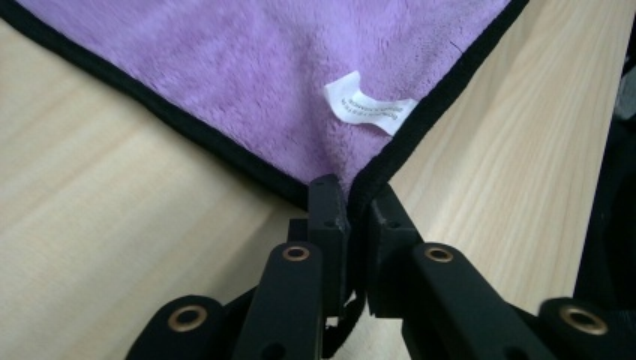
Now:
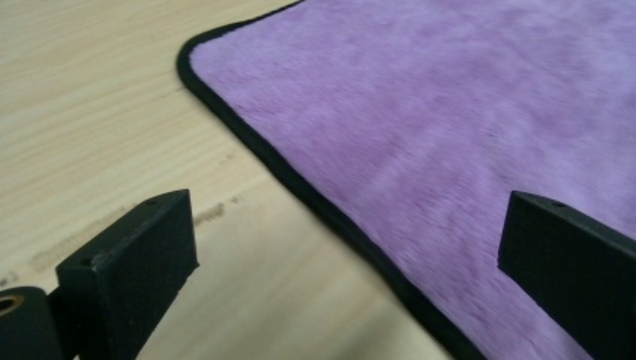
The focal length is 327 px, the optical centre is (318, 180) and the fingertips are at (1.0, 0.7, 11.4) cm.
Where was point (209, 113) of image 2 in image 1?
out of view
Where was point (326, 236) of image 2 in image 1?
[82, 82]
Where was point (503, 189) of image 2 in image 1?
[276, 28]
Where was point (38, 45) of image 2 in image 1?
out of view
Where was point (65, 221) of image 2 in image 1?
out of view
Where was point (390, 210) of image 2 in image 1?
[154, 48]
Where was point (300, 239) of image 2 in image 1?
[49, 87]
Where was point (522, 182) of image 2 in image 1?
[296, 22]
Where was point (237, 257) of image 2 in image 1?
out of view
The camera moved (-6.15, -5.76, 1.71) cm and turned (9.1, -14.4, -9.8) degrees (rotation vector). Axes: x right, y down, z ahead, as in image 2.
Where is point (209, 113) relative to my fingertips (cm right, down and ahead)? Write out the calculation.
Same point in image 1: out of view, so can't triangulate
Depth by eye ≈ 18.2 cm
Right of the camera = (x - centre x) * depth / focal length = (209 - 318) * 18.2 / 327 = -6.1 cm
Down from the camera = (y - centre y) * depth / focal length = (113 - 180) * 18.2 / 327 = -3.7 cm
Offset = (right, down, depth) - fingertips = (-6.1, -3.7, 18.2) - (1.0, 0.7, 11.4) = (-7.1, -4.4, 6.8) cm
Between the fingers? no
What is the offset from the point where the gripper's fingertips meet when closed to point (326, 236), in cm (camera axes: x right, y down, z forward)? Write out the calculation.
Same point in image 1: (82, 82)
Lens distortion: small
Corrected for the turn = (82, 82) rotated by (-9.1, 14.4, 9.8) degrees = (208, 119)
Parallax in x = 208 - 326 = -118 px
Pixels from centre = 208 - 318 = -110 px
Depth = (focal length * move right - pixels from centre * move ahead) / parallax = (327 * (-6.15) - (-110) * 1.71) / (-118) = (-2011.05 - (-188.1)) / (-118) = -1822.95 / (-118) = 15.4 cm
Right of the camera = (x - centre x) * depth / focal length = (326 - 318) * 15.4 / 327 = 0.4 cm
Down from the camera = (y - centre y) * depth / focal length = (236 - 180) * 15.4 / 327 = 2.6 cm
Offset = (right, down, depth) - fingertips = (0.4, 2.6, 15.4) - (1.0, 0.7, 11.4) = (-0.6, 1.9, 4.0) cm
Between the fingers? no
